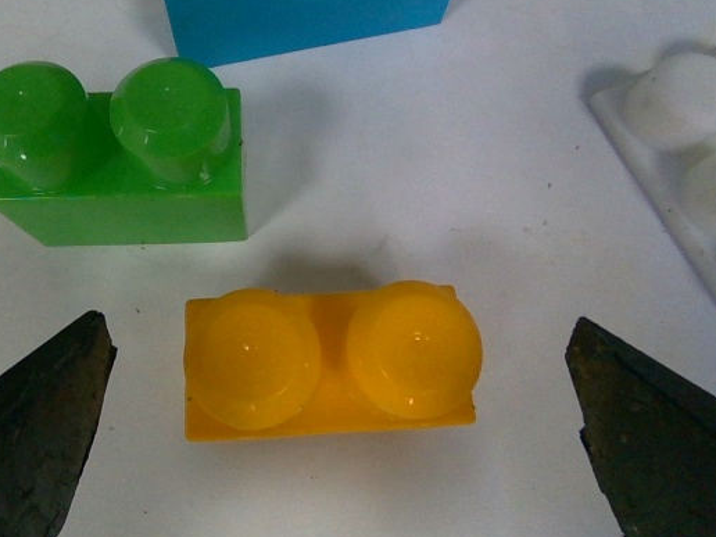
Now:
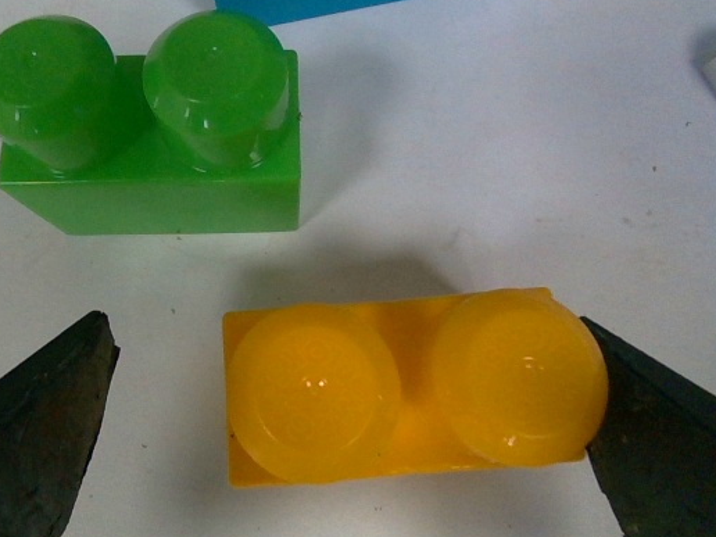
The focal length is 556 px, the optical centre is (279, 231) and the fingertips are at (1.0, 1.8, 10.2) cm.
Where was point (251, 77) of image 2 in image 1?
[198, 111]
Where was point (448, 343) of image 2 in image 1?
[358, 322]
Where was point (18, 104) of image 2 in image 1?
[7, 133]
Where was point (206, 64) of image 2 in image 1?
[160, 101]
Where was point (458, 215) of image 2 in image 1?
[385, 226]
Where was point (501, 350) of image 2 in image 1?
[398, 326]
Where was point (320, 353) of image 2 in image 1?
[257, 325]
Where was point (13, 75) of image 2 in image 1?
[3, 110]
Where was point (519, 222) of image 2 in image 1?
[436, 231]
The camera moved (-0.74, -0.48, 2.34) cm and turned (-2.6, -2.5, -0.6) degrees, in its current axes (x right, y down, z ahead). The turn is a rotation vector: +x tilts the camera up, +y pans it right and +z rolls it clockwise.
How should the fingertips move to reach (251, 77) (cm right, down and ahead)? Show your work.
In image 1: (198, 111)
Lens distortion: small
With the camera's turn undone = (198, 111) rotated by (2.6, 2.5, 0.6) degrees = (223, 84)
Shift in x = 223 - 251 = -28 px
Pixels from centre = 223 - 279 = -56 px
Depth = (focal length · move right - pixels from centre · move ahead) / shift = (556 · (-0.74) - (-56) · 2.34) / (-28) = (-411.44 - (-131.04)) / (-28) = -280.4 / (-28) = 10.0 cm
Right of the camera = (x - centre x) · depth / focal length = (251 - 279) · 10.0 / 556 = -0.5 cm
Down from the camera = (y - centre y) · depth / focal length = (77 - 231) · 10.0 / 556 = -2.8 cm
From the fingertips = (right, down, depth) - fingertips = (-0.5, -2.8, 10.0) - (1.0, 1.8, 10.2) = (-1.5, -4.6, -0.2) cm
Between the fingers? no
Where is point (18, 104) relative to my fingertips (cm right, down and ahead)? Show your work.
In image 1: (7, 133)
Lens distortion: small
With the camera's turn undone = (7, 133) rotated by (2.6, 2.5, 0.6) degrees = (35, 106)
Shift in x = 35 - 18 = 17 px
Pixels from centre = 35 - 279 = -244 px
Depth = (focal length · move right - pixels from centre · move ahead) / shift = (556 · (-0.74) - (-244) · 2.34) / 17 = (-411.44 - (-570.96)) / 17 = 159.52 / 17 = 9.4 cm
Right of the camera = (x - centre x) · depth / focal length = (18 - 279) · 9.4 / 556 = -4.4 cm
Down from the camera = (y - centre y) · depth / focal length = (104 - 231) · 9.4 / 556 = -2.1 cm
From the fingertips = (right, down, depth) - fingertips = (-4.4, -2.1, 9.4) - (1.0, 1.8, 10.2) = (-5.4, -3.9, -0.8) cm
Between the fingers? no
